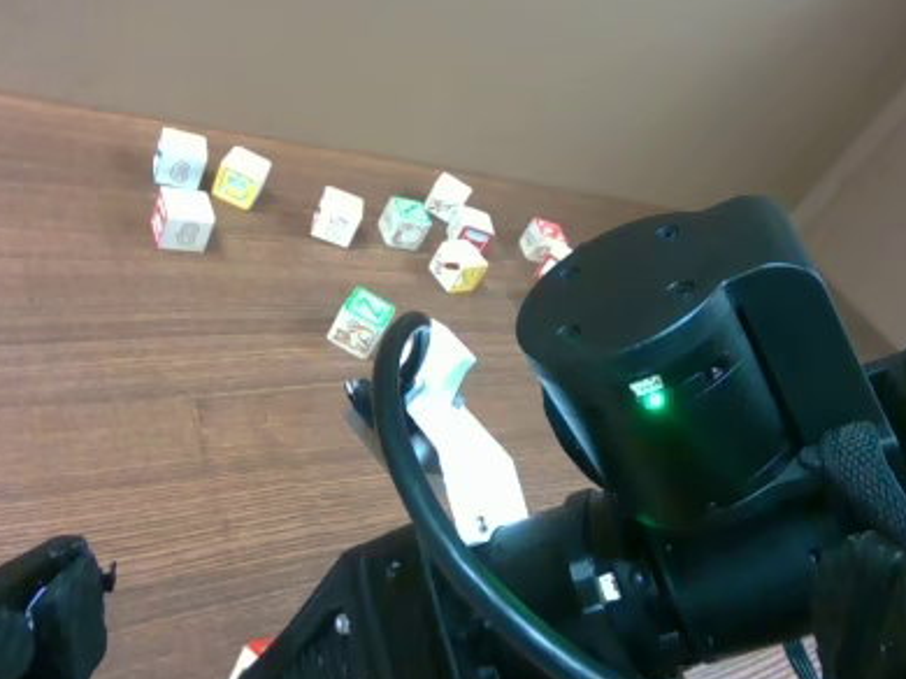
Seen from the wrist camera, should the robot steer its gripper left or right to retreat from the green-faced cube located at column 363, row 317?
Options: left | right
right

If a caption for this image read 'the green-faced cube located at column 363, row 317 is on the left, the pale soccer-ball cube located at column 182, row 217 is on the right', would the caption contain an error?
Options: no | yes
yes

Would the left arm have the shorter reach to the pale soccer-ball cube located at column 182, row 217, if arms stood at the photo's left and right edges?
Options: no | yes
yes

